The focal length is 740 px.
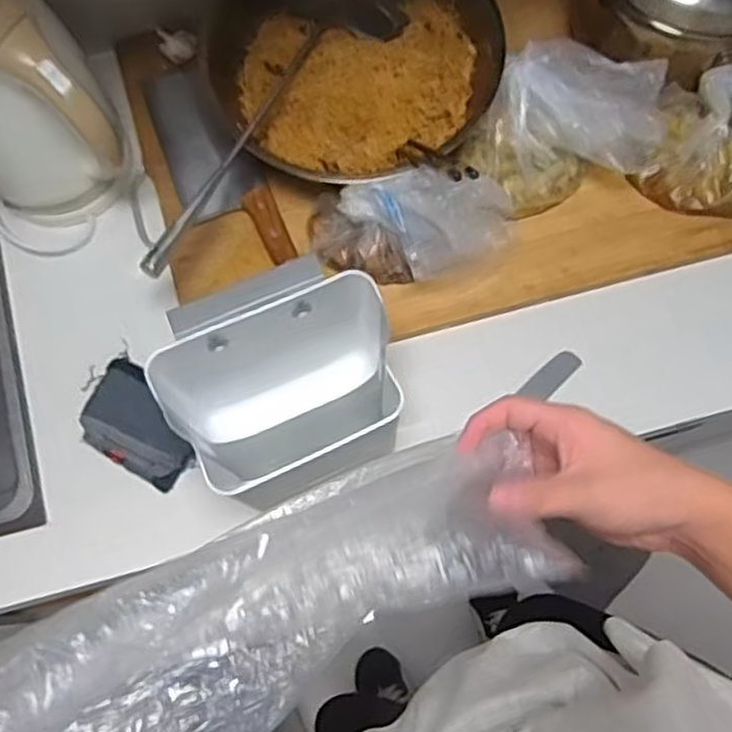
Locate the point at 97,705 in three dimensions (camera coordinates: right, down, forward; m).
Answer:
(-0.144, 0.184, 0.388)

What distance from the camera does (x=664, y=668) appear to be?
34.1cm

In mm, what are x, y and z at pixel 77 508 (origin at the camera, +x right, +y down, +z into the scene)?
(-306, 155, 781)

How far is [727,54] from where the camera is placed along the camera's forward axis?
2.502ft

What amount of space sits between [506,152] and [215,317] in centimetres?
37.4

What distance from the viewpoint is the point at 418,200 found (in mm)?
742

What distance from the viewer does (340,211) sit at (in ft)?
2.475

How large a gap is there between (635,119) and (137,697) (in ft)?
2.262

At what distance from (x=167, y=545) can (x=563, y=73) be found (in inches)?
25.07

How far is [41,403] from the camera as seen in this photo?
794 mm

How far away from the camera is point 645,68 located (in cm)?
74.4

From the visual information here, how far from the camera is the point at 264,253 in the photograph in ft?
2.677

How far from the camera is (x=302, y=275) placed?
61.3 centimetres

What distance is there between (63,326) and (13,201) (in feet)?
0.464

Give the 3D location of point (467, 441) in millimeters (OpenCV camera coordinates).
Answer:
(63, 50, 461)

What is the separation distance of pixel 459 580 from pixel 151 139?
2.240 feet

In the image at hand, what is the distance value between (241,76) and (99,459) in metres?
0.451

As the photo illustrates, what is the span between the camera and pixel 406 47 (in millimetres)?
807
